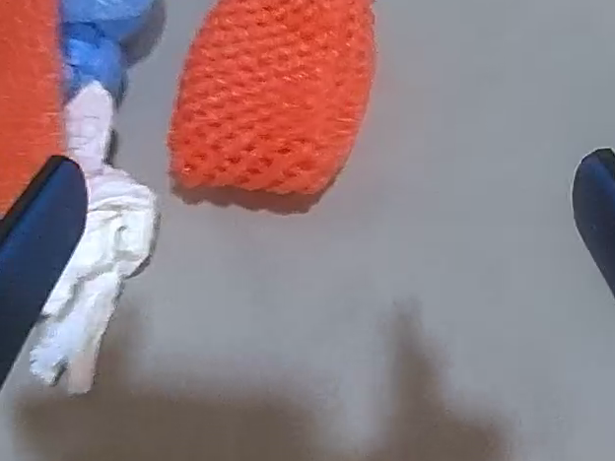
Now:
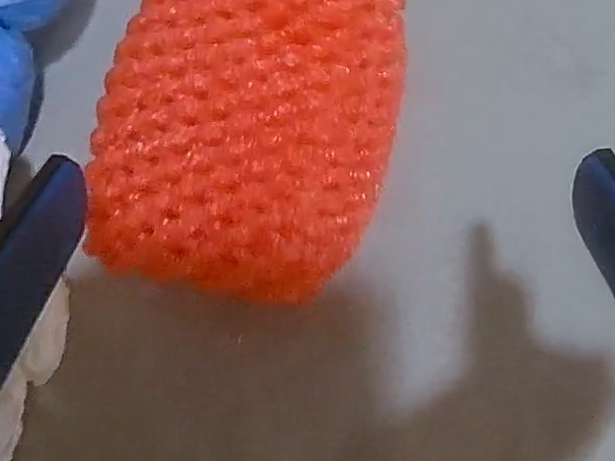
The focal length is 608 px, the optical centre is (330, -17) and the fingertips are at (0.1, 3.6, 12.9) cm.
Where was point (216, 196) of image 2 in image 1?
[258, 126]
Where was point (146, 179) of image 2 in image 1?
[215, 118]
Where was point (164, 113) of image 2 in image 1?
[225, 80]
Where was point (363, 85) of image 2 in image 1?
[347, 64]
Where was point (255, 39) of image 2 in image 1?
[281, 37]
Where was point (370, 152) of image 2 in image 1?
[351, 107]
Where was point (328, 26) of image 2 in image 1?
[325, 28]
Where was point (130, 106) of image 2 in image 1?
[203, 77]
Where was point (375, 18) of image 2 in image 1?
[354, 25]
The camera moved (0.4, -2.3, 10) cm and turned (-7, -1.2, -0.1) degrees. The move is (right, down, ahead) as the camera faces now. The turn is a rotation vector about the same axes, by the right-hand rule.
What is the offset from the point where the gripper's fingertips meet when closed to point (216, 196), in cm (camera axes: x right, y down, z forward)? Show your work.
Same point in image 1: (258, 126)
Lens distortion: large, but it mostly cancels out here
Without the rotation = (258, 126) rotated by (7, 1.2, 0.1) degrees = (272, 49)
Disparity in y = 49 - 196 = -147 px
Pixels from centre = 49 - (-17) = 66 px
Depth = (focal length * move down - pixels from centre * move ahead) / disparity = (608 * (-2.3) - 66 * 10) / (-147) = (-1398.4 - 660) / (-147) = -2058.4 / (-147) = 14.0 cm
Right of the camera: about -2.8 cm
Down from the camera: about 5.2 cm
Offset = (right, down, depth) - fingertips = (-2.8, 5.2, 14.0) - (0.1, 3.6, 12.9) = (-2.9, 1.6, 1.1) cm
Between the fingers? no
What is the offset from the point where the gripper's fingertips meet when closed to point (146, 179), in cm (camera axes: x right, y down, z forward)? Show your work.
Same point in image 1: (215, 118)
Lens distortion: large, but it mostly cancels out here
Without the rotation = (215, 118) rotated by (7, 1.2, 0.1) degrees = (230, 41)
Disparity in y = 41 - 179 = -138 px
Pixels from centre = 41 - (-17) = 58 px
Depth = (focal length * move down - pixels from centre * move ahead) / disparity = (608 * (-2.3) - 58 * 10) / (-138) = (-1398.4 - 580) / (-138) = -1978.4 / (-138) = 14.3 cm
Right of the camera: about -4.7 cm
Down from the camera: about 5.0 cm
Offset = (right, down, depth) - fingertips = (-4.7, 5.0, 14.3) - (0.1, 3.6, 12.9) = (-4.8, 1.4, 1.4) cm
Between the fingers? maybe
